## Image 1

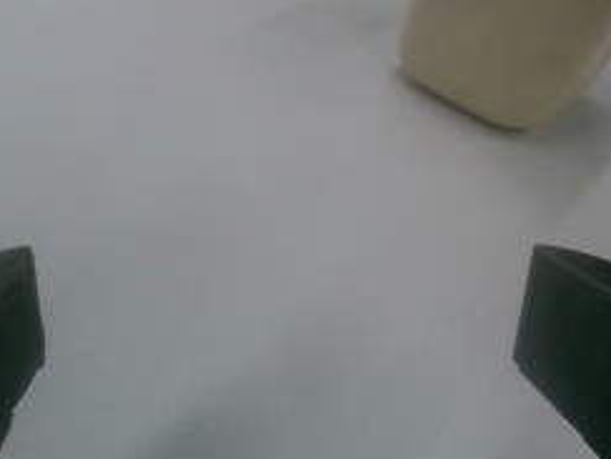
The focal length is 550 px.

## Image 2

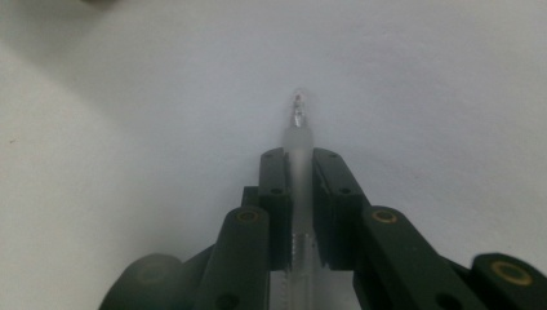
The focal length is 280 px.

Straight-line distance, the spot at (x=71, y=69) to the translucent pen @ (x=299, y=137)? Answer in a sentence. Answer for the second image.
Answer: It's about 0.102 m.
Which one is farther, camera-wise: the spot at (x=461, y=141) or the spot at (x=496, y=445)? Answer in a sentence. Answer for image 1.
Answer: The spot at (x=461, y=141) is deeper.
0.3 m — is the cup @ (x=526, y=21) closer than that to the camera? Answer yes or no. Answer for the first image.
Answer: Yes
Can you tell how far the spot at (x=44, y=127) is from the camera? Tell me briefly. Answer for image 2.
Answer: 0.116 m or so.
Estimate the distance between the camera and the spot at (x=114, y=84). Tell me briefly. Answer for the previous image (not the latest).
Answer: Roughly 0.242 m from the viewpoint.
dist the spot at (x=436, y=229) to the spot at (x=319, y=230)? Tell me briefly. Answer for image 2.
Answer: Around 0.057 m, point to point.
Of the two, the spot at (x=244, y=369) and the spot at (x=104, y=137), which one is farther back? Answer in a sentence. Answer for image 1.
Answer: The spot at (x=104, y=137) is the more distant one.
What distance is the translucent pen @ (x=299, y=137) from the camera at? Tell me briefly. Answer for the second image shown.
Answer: Estimated at 0.102 m.
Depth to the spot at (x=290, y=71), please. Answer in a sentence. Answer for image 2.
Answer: The depth is 0.116 m.
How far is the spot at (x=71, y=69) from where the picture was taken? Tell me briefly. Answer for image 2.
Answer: Close to 0.119 m.
